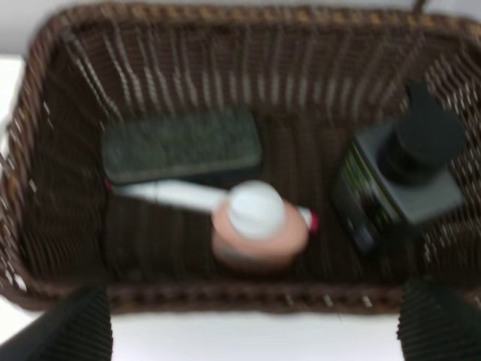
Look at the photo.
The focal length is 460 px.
If the photo were cut vertically halfway between the dark green rectangular eraser block at 181,145 and the white cap at 257,226, would the white cap at 257,226 be on the right or left piece? -> right
Does a tool sliding straight from the white cap at 257,226 to the dark green rectangular eraser block at 181,145 move toward the image's left edge? -> yes
Going by the picture, should the dark green pump bottle at 398,177 be shifted right or left to make it less off-centre? -> left
Does hugging the right side of the frame give less or more clearance from the dark green pump bottle at 398,177 than hugging the left side? -> less
